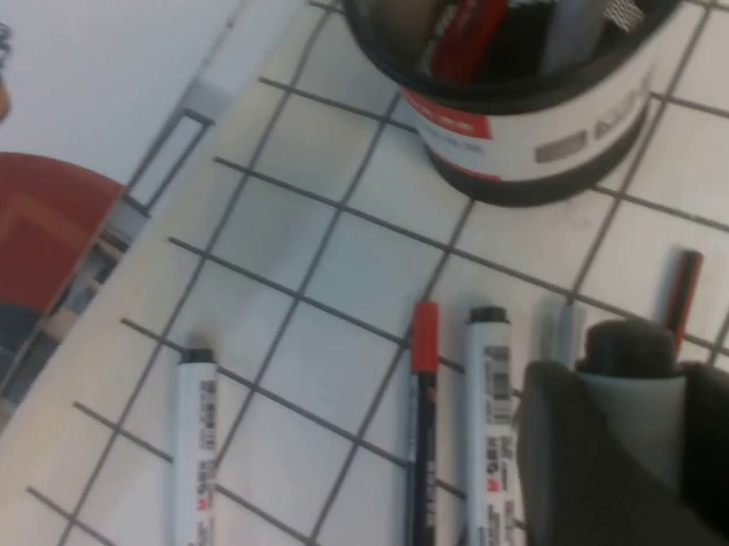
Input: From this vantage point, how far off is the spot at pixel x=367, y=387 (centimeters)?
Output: 26.5 cm.
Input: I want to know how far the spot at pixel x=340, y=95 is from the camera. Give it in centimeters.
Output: 30.1 cm.
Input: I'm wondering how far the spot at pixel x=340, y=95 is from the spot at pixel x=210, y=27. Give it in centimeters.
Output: 6.0 cm.
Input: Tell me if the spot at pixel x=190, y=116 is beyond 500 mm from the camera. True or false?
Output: False.
